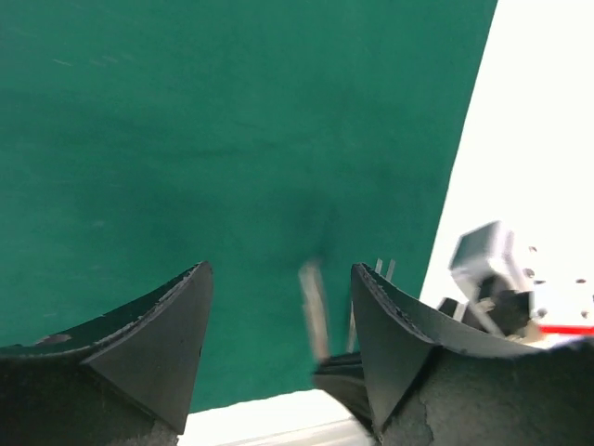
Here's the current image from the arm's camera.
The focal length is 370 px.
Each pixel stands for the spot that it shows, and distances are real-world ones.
point x=110, y=265 to point x=181, y=362 straight line - 23 centimeters
point x=122, y=158 to point x=555, y=78 straight line - 57 centimeters
point x=150, y=231 to point x=174, y=233 straight line - 2 centimeters
farther target (point x=555, y=78, point x=147, y=372) - Point x=555, y=78
farther item, point x=110, y=265 vs point x=181, y=362 - Point x=110, y=265
point x=150, y=231 depth value - 31 centimeters
camera range to point x=174, y=233 - 32 centimeters
camera depth of point x=122, y=158 - 29 centimeters
